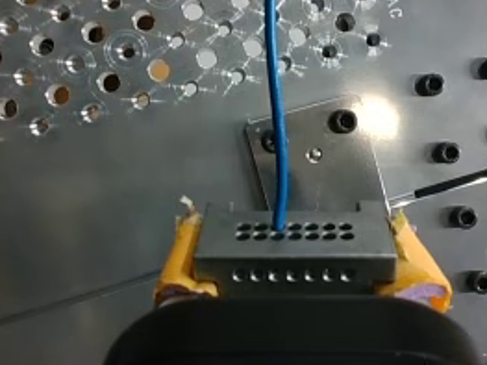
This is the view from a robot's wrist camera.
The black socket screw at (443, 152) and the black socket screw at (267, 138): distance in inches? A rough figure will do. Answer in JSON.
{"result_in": 3}
